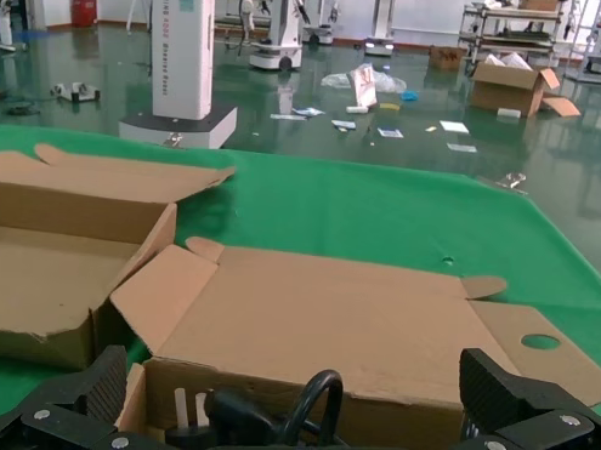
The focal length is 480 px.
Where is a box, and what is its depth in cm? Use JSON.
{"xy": [247, 319], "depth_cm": 34.8}
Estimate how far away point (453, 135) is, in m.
3.694
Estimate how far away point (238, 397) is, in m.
0.265
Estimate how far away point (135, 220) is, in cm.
49.9
